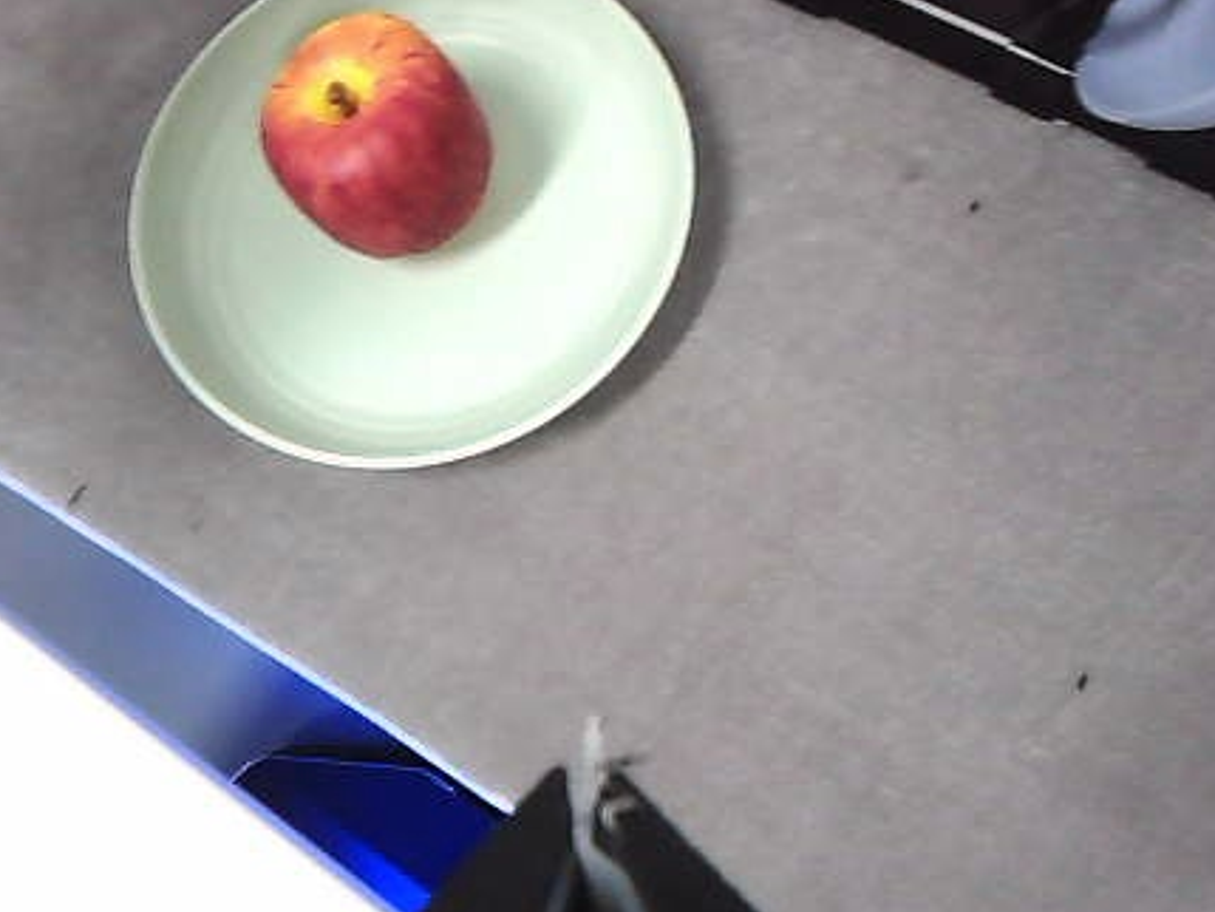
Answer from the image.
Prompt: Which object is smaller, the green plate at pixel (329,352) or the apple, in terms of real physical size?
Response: the apple

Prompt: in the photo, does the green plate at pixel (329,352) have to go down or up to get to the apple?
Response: up

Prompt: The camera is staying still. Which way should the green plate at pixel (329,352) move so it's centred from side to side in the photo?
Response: right

